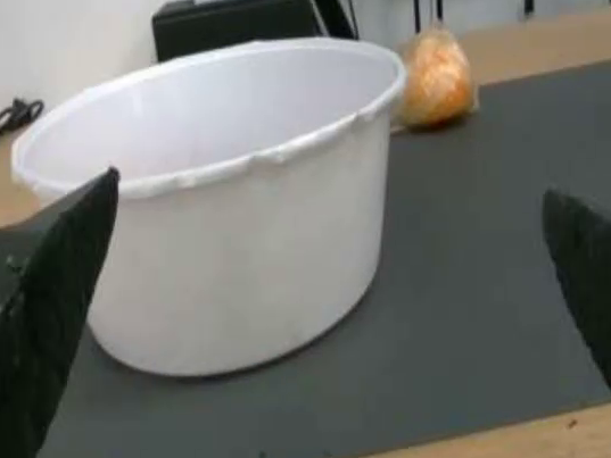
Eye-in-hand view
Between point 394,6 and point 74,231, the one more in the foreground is point 74,231.
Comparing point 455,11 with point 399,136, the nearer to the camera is point 399,136.
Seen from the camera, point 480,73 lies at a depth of 0.64 m.
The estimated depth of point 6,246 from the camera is 0.09 m.
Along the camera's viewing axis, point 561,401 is 0.25 m out.
